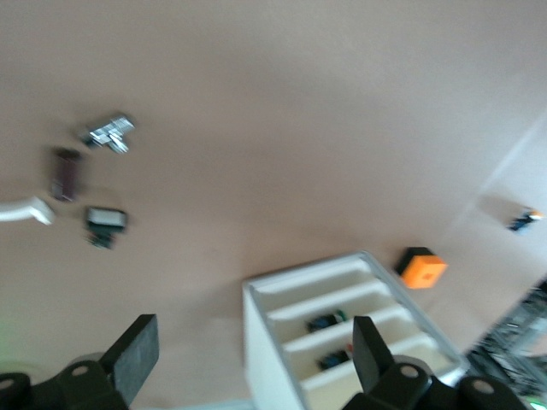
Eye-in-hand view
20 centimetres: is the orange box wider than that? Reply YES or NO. NO
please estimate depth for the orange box about 77.0 centimetres
